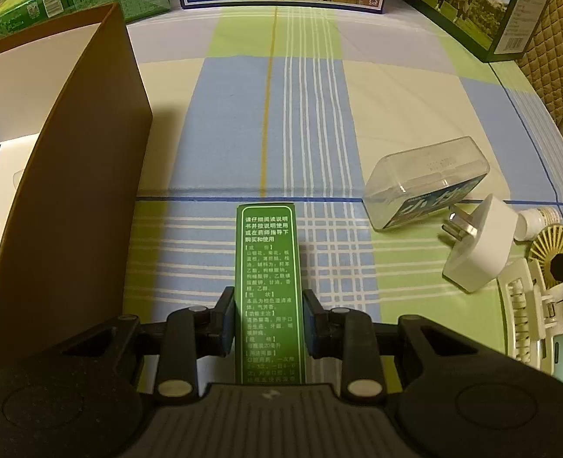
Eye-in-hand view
- How far into the scene is the spot at (x=322, y=205), counting from the camera (centimetres)? No need to be exact.
= 23
- How far into the scene is the spot at (x=249, y=38), counting from the camera (centimetres)? No need to be exact.
= 32
- How far into the scene is the spot at (x=429, y=311), counting from the camera (centimetres)? No need to be exact.
= 20
- How far into the scene is the spot at (x=226, y=415), counting from the camera (centimetres)? No need to be exact.
= 5
- How far into the scene is the spot at (x=212, y=207), counting from the camera (centimetres)? No need to be exact.
= 23
- How far into the scene is the spot at (x=314, y=204), counting from the camera (centimetres)? No need to be exact.
= 23
- How far into the scene is the spot at (x=196, y=259), counting from the camera (centimetres)? No need to be exact.
= 21
